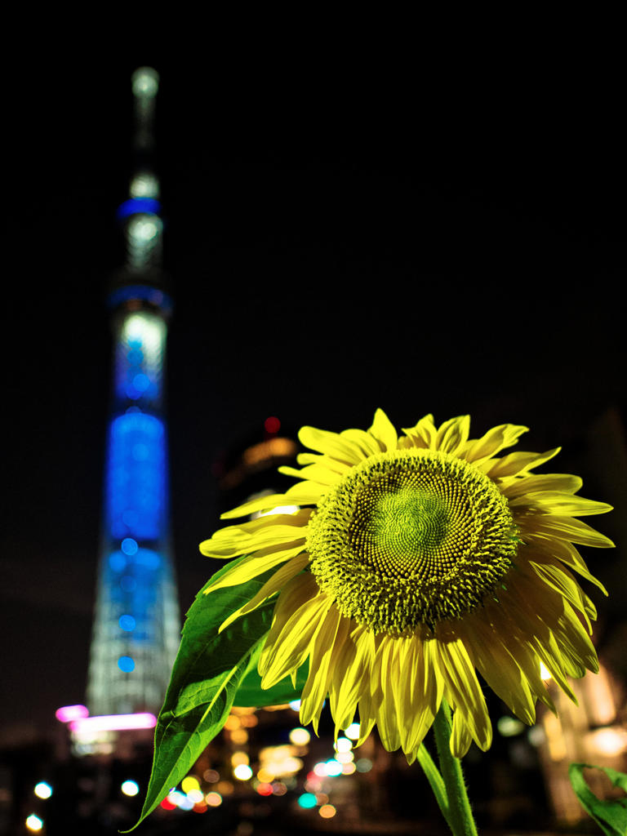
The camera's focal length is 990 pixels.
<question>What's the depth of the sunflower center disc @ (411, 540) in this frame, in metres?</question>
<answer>0.45 metres</answer>
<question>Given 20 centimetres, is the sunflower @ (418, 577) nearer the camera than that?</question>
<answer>no</answer>
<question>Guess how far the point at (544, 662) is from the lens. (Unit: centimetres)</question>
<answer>46 centimetres</answer>
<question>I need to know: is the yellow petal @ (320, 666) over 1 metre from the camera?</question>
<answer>no</answer>
